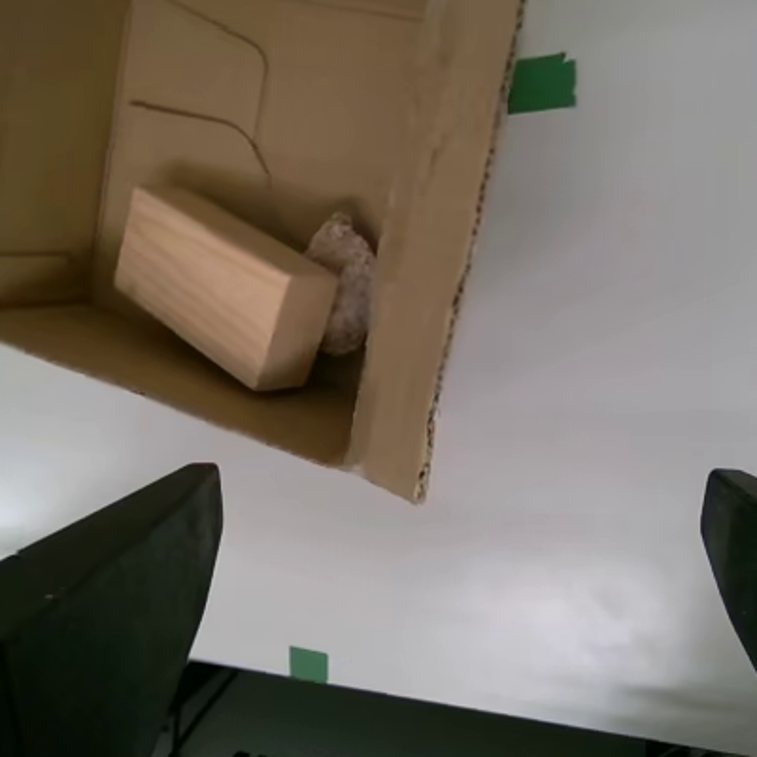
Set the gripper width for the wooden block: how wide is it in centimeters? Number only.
7
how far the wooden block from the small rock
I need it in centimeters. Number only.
6
